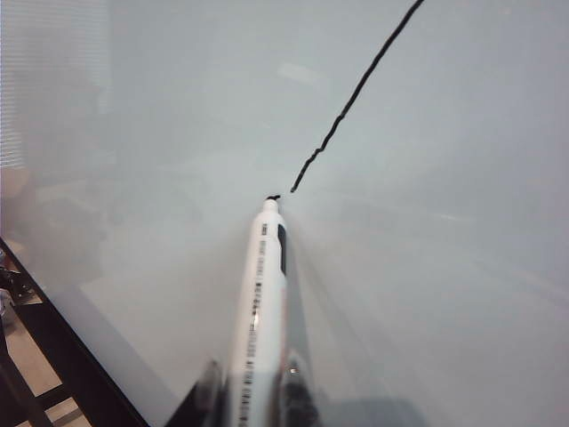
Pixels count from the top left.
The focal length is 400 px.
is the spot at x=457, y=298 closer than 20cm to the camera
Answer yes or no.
Yes

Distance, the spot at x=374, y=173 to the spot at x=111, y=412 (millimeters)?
390

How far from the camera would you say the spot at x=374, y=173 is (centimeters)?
16.1

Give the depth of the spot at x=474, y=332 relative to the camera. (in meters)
0.149

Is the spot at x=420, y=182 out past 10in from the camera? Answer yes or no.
No

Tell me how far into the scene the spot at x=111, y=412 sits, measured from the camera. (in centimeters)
40.7

